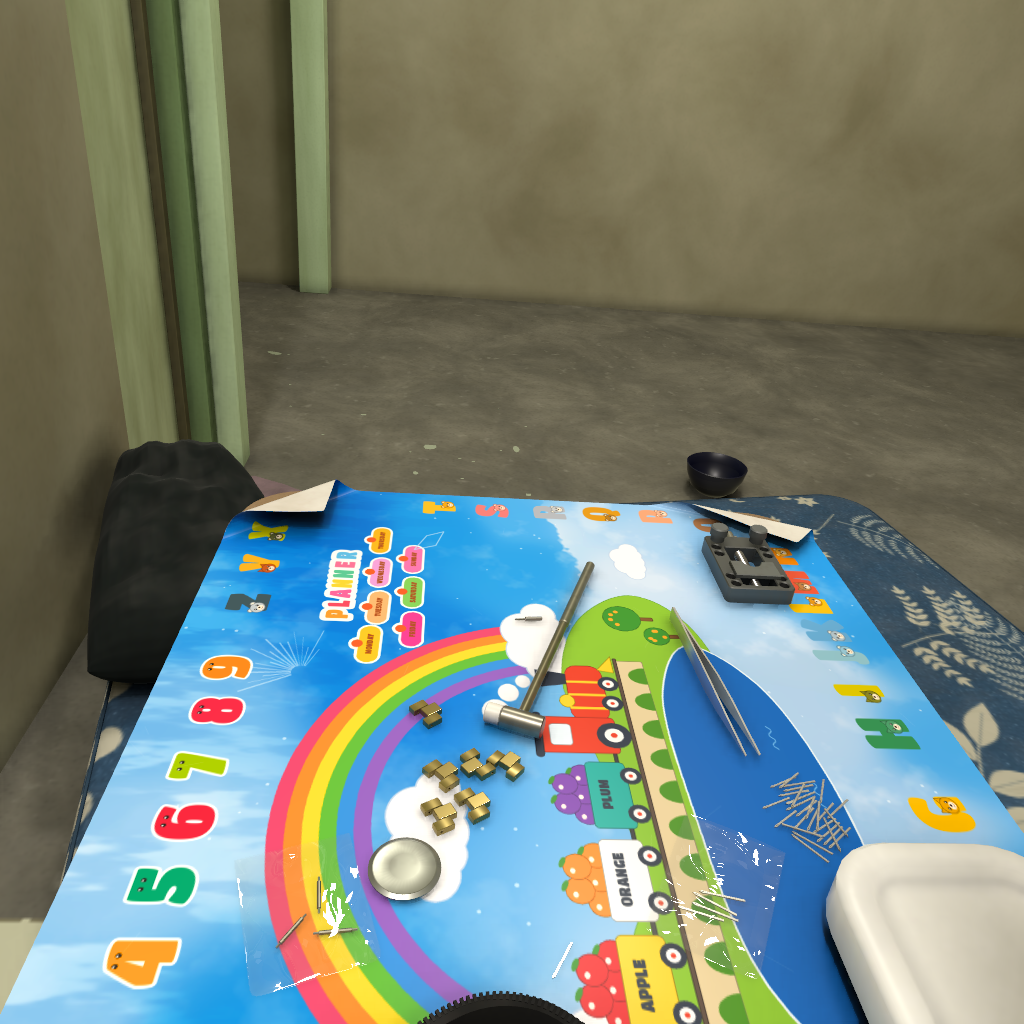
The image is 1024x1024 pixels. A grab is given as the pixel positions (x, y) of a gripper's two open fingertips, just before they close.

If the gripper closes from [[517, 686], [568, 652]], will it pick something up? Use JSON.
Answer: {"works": false, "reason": "slips"}

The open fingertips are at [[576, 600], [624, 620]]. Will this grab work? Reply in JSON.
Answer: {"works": false, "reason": "finger_hits_object"}

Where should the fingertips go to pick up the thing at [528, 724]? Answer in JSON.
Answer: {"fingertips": [[527, 638], [579, 659]]}

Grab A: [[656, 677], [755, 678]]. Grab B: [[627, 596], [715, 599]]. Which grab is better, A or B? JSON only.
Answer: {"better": "A", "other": "misses"}

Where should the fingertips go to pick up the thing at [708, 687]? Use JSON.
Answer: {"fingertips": [[679, 681], [732, 678]]}

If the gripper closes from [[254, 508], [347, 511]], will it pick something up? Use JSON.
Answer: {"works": true}

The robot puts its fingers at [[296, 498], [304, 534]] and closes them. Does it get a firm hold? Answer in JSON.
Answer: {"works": true}

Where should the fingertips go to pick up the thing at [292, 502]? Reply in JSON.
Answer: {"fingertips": [[249, 506], [354, 516]]}

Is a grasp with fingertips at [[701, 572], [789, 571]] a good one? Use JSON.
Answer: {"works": true}

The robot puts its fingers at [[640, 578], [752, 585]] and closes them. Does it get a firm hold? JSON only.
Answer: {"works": false, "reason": "finger_hits_object"}

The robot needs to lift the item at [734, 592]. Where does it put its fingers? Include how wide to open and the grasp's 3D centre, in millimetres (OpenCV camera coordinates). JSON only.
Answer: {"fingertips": [[696, 568], [793, 572]], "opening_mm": 65, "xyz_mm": [152, 38, 549]}

